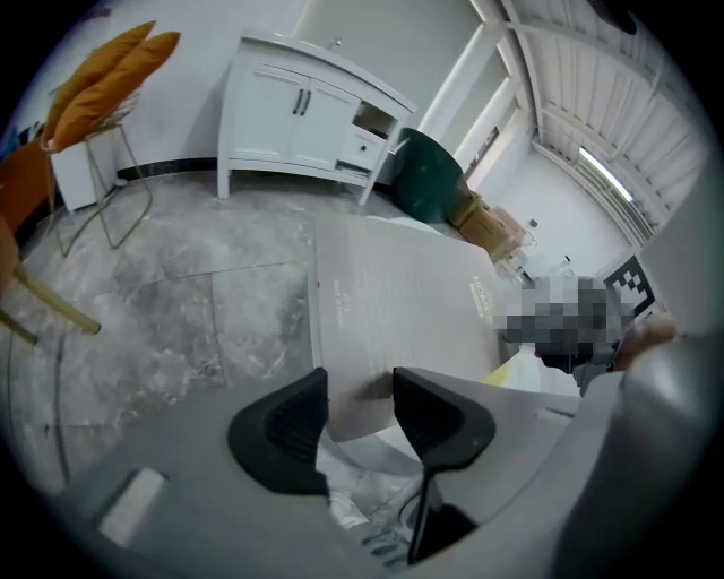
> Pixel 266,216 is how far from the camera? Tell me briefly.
That's 71.2 cm.
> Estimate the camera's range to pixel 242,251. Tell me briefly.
Maybe 54.2 cm.
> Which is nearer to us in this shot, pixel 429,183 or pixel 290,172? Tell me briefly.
Pixel 290,172 is closer to the camera.
